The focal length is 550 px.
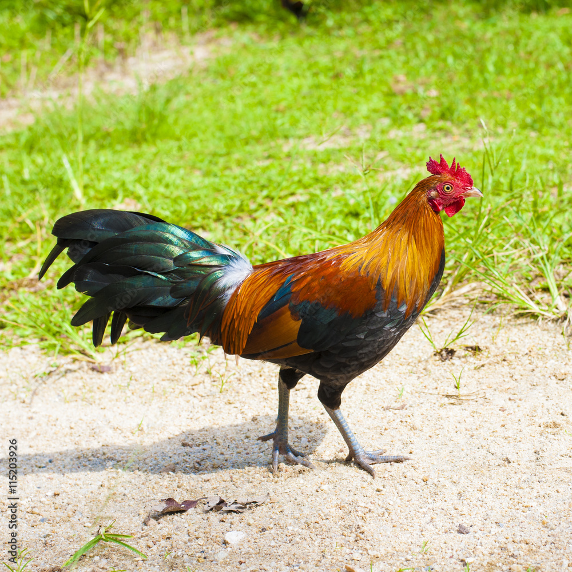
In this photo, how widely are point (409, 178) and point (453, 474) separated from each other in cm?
282

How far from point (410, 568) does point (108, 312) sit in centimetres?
179

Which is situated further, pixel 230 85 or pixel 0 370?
pixel 230 85

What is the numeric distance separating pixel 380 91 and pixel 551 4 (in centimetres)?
432

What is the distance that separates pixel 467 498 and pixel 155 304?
1727 millimetres

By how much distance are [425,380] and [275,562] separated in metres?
1.60

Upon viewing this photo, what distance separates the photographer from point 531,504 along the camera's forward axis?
244cm

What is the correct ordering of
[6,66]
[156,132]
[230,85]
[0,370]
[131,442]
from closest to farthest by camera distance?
[131,442] → [0,370] → [156,132] → [230,85] → [6,66]

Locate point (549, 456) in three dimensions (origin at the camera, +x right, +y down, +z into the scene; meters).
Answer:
(1.29, 0.83, 2.71)

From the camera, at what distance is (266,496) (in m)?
2.75

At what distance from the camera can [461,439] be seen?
9.70ft

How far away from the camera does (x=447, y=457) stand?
9.30 feet

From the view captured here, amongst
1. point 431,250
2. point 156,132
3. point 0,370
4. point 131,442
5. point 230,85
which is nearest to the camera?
point 431,250

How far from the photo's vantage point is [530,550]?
221 centimetres

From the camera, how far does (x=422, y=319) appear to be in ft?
12.5

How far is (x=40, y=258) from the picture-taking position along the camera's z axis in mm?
5023

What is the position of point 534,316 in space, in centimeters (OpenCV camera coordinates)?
(170, 21, 380)

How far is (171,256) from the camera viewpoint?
2779mm

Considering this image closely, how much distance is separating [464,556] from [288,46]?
899 centimetres

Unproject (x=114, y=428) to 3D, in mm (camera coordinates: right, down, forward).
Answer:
(-1072, 887, 3459)

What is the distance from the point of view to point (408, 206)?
8.62ft

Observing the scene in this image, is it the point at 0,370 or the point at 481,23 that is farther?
the point at 481,23

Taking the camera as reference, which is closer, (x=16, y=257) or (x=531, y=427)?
(x=531, y=427)
